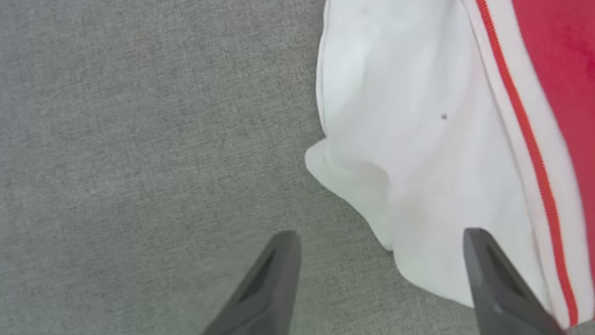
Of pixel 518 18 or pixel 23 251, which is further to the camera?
pixel 23 251

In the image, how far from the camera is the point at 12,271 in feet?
0.684

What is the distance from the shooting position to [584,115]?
0.136 metres

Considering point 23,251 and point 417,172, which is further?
point 23,251

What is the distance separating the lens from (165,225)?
7.26 inches

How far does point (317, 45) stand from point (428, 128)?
0.199ft

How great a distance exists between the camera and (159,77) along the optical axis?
191mm

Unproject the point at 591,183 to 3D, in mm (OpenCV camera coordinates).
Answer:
(107, 6, 132)

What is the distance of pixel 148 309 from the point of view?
18.6 cm

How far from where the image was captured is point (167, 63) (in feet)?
0.628

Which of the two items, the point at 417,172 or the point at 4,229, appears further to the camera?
the point at 4,229

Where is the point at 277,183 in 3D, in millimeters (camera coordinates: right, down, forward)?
(-8, 6, 174)

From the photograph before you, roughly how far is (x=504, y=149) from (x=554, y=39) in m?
0.046

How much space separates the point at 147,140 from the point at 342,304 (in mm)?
106

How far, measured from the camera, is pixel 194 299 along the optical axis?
180 millimetres

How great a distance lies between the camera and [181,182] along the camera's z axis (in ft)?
0.602

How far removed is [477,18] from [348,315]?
127 millimetres

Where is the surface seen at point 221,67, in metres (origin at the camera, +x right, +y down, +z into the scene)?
(-0.031, -0.042, 0.185)

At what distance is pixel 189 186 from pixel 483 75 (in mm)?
126

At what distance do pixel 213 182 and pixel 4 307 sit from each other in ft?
0.380

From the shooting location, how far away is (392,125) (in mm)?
154
